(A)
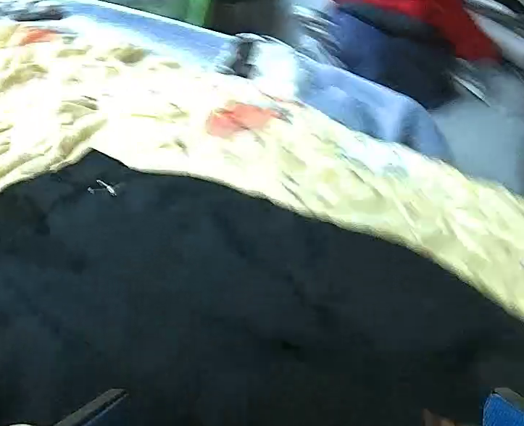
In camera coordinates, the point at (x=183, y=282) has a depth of 36.8 centimeters.
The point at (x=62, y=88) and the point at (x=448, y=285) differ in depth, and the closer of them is the point at (x=448, y=285).
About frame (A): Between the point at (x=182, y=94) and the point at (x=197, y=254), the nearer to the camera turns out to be the point at (x=197, y=254).
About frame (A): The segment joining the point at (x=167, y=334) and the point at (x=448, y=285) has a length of 23.9 centimeters.
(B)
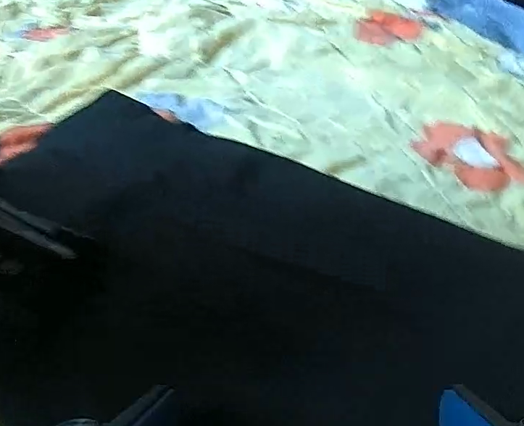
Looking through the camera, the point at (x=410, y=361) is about 19.6 centimeters away.
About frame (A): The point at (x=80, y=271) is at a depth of 36.2 centimeters.
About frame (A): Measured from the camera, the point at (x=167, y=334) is 31.7 centimeters away.
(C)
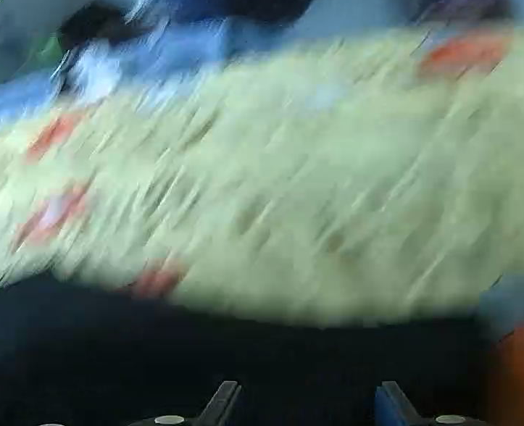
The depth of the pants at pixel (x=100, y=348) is 26.3 centimeters.
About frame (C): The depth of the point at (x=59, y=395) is 24.8 centimeters.
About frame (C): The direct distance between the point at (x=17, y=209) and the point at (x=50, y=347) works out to 30.0 centimeters.
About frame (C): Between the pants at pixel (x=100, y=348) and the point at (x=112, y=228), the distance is 16.5 centimeters.
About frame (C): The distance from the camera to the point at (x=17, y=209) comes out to 52.9 centimeters.
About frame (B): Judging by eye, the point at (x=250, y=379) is 18.5 centimeters from the camera.
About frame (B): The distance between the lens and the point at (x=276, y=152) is 33.4 centimeters.
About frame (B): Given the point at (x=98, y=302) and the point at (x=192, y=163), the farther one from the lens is the point at (x=192, y=163).
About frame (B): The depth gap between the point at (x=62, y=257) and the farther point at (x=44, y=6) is 40.8 centimeters.
